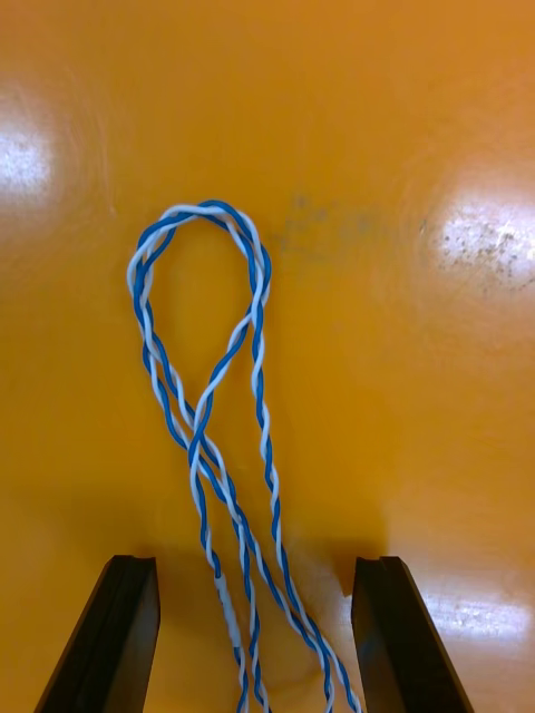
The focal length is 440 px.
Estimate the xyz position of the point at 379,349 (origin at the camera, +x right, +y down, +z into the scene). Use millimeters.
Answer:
(26, -1, 93)

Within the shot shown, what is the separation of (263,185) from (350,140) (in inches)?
0.72

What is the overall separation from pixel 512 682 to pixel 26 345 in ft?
0.480

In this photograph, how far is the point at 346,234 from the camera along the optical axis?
0.087 meters

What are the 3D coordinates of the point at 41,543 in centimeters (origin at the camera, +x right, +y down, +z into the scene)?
(-5.2, 4.5, 10.4)

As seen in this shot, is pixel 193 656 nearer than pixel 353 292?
No

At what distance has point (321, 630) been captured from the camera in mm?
110

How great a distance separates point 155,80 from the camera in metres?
0.081

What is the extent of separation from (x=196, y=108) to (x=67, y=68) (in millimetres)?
25

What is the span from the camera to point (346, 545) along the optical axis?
104 mm

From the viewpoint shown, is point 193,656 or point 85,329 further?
point 193,656

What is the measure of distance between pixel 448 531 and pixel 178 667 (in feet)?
0.253

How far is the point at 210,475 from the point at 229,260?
4.6 centimetres

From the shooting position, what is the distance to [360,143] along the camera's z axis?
8.3 centimetres

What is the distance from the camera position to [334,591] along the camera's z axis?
0.351ft

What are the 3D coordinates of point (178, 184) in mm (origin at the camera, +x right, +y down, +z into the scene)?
(-15, -33, 85)

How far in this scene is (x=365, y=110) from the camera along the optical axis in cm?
8.2

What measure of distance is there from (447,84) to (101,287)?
0.077m

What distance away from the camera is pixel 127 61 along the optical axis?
8.0 centimetres

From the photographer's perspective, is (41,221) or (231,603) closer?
(41,221)

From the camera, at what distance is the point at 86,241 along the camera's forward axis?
0.287 ft
